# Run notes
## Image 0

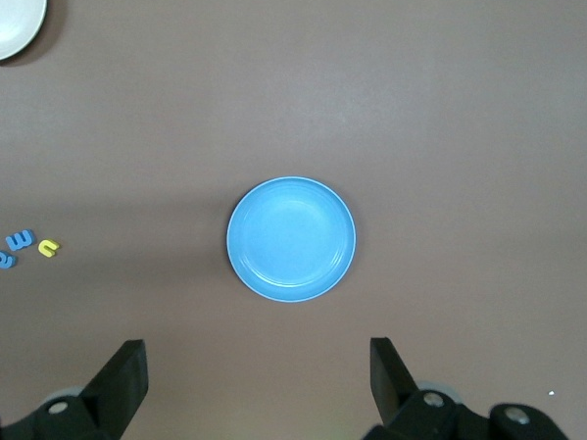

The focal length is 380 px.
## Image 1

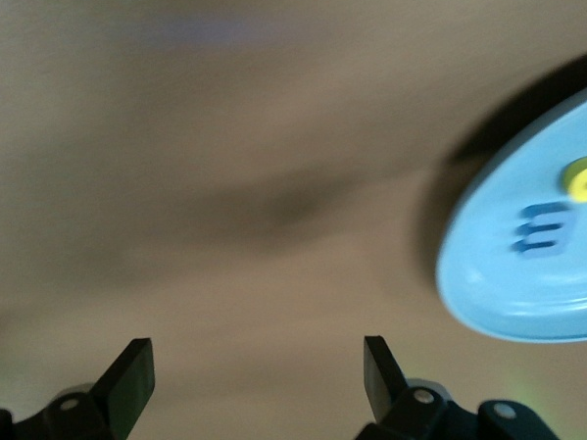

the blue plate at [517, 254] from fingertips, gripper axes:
14.7 centimeters to the right; 2.5 centimeters up; 5.8 centimeters forward
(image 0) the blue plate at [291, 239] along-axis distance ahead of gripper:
43.2 centimeters
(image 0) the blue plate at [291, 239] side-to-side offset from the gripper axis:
2.6 centimeters to the right
